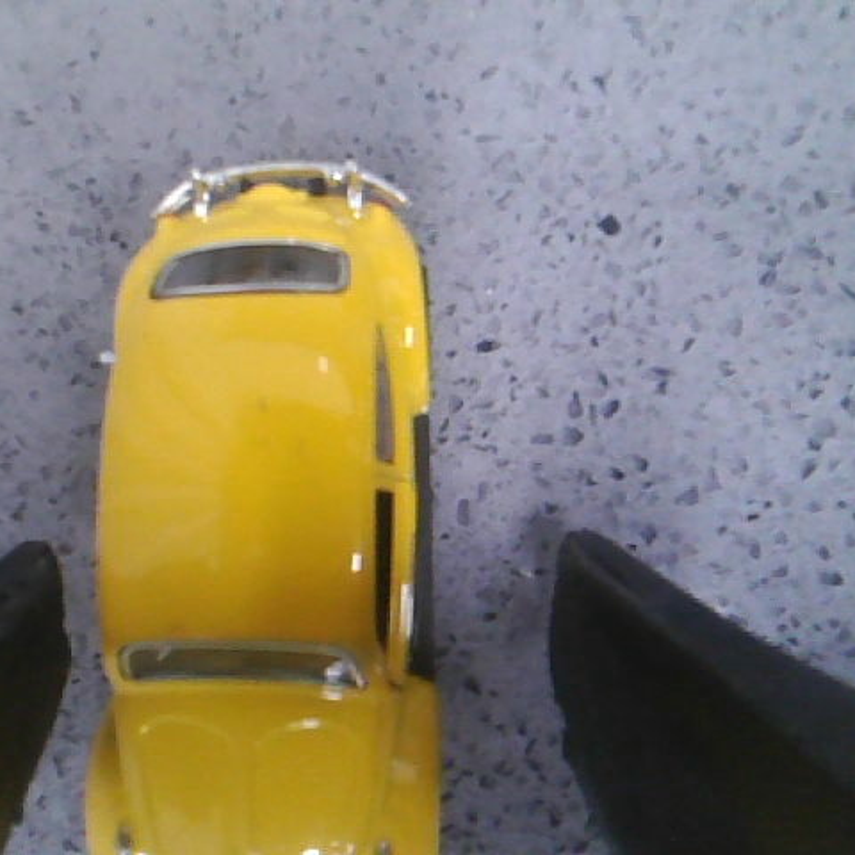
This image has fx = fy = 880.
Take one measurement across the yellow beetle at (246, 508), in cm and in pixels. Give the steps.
Physical size ≈ 4.3 cm
Edges: (98, 508), (428, 508)
Apparent size = 428 - 98 = 330 px
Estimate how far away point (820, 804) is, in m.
0.06
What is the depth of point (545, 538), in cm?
13.4
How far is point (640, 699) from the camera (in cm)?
9.1
